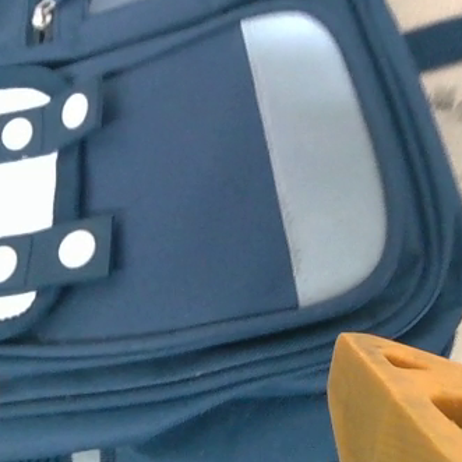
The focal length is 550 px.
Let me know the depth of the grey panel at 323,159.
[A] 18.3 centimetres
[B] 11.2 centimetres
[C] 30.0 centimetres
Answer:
A
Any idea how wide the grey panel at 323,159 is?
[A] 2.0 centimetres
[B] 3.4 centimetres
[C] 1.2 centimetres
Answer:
B
